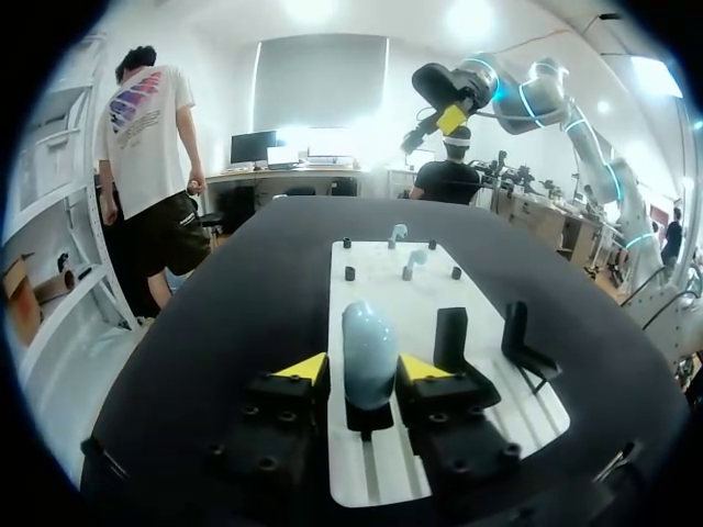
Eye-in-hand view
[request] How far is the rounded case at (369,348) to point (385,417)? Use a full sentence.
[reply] The vector from the rounded case at (369,348) to point (385,417) has a length of 3.5 cm.
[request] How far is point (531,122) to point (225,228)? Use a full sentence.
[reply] The vector from point (531,122) to point (225,228) has a length of 274.6 cm.
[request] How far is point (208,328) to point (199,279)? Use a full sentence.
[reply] The vector from point (208,328) to point (199,279) has a length of 9.8 cm.
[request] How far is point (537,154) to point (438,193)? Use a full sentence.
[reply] The vector from point (537,154) to point (438,193) has a length of 225.6 cm.
